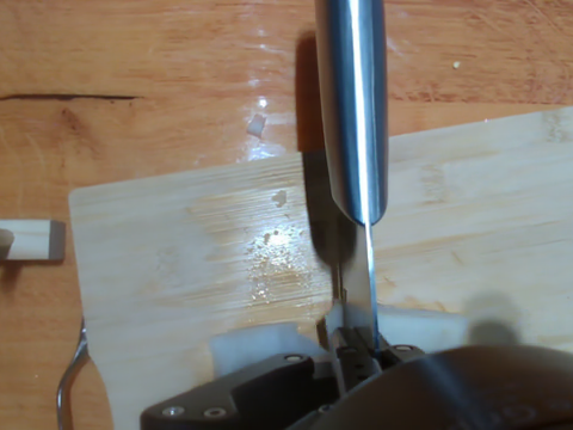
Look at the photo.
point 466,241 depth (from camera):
0.268 m
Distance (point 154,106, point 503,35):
0.188 m
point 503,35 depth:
0.293 m
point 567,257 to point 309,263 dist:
0.125 m
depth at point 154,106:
0.281 m
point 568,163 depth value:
0.273 m
